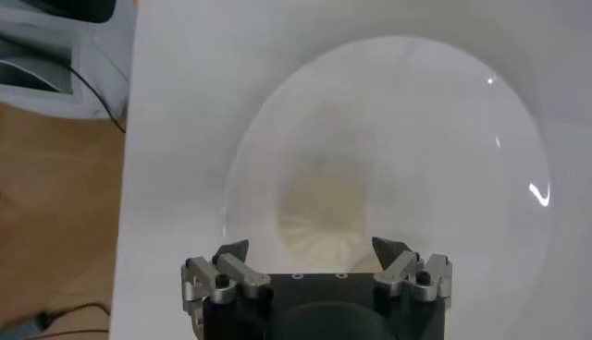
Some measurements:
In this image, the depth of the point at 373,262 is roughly 28.7 cm.
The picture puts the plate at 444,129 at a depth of 28.8 cm.
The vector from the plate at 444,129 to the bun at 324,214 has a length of 14.0 cm.
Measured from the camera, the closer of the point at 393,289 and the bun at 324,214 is the point at 393,289.
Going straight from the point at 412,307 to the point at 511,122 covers 23.3 cm.
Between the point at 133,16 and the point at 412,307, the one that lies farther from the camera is the point at 133,16.
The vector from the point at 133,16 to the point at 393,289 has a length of 80.6 cm.
